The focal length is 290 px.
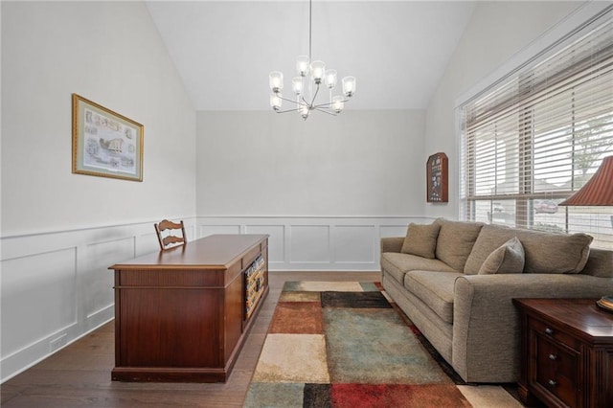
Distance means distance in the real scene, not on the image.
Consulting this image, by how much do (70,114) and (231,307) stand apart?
6.60 feet

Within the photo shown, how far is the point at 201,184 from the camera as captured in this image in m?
4.73

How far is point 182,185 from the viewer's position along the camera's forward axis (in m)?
4.26

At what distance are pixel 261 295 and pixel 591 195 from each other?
8.83 feet

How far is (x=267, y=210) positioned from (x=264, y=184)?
43 cm

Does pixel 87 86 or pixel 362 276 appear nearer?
pixel 87 86

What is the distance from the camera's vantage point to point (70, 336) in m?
2.33

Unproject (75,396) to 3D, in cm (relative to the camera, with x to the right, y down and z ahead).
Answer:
(-138, 114, 171)

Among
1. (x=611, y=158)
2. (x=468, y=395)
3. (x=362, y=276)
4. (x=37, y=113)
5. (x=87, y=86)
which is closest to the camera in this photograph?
(x=611, y=158)

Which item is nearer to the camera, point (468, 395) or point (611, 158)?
point (611, 158)

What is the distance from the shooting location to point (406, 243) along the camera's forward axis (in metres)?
3.56

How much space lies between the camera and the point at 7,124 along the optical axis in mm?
1854

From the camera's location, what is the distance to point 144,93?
10.7ft

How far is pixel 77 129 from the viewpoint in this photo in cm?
236

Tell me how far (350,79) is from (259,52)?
6.16 ft

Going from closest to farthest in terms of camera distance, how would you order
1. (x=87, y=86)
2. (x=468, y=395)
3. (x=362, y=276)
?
(x=468, y=395) → (x=87, y=86) → (x=362, y=276)

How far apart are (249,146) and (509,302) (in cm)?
399

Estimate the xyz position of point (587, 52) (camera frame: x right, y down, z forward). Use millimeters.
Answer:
(1972, -1065, 2018)

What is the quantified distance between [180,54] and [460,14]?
3.52 meters

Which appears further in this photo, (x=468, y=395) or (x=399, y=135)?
(x=399, y=135)

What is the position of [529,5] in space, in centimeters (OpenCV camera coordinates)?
(192, -171, 248)

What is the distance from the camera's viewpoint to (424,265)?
9.50 feet

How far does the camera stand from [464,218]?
357 centimetres
